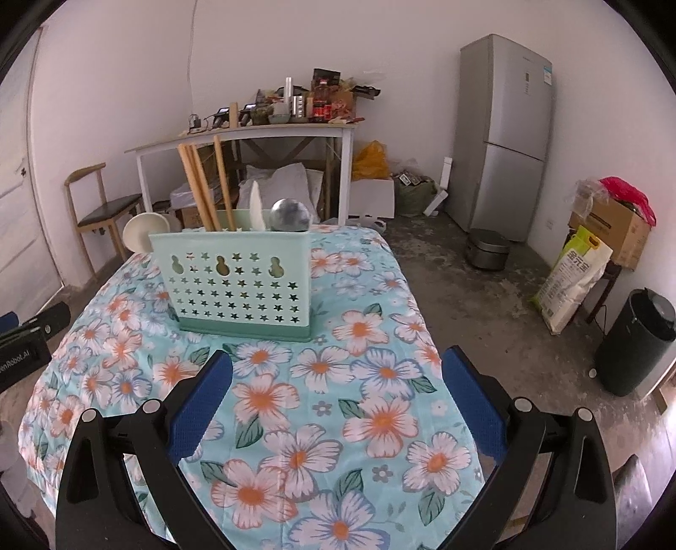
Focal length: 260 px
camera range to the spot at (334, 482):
16.8 cm.
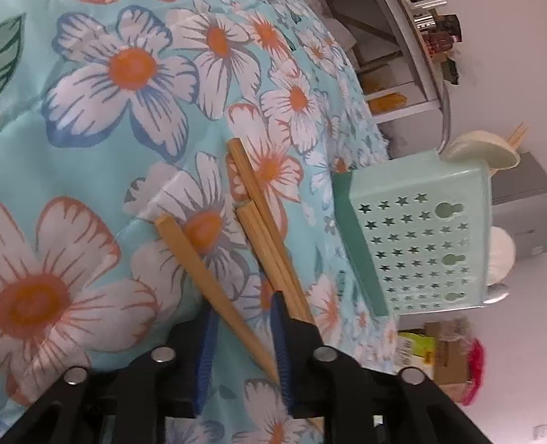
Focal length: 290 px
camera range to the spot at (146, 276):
8.2 cm.
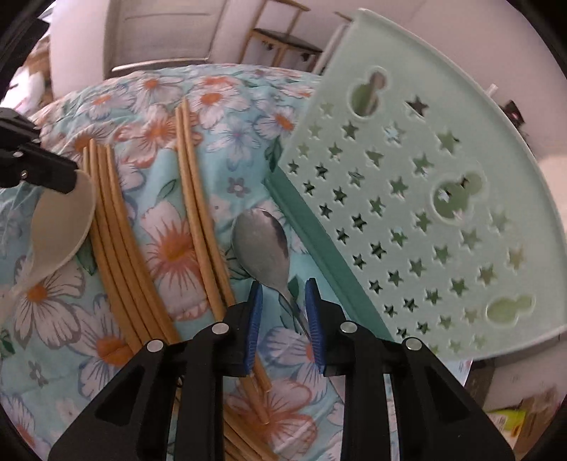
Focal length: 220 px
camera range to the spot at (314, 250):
14.7 cm.
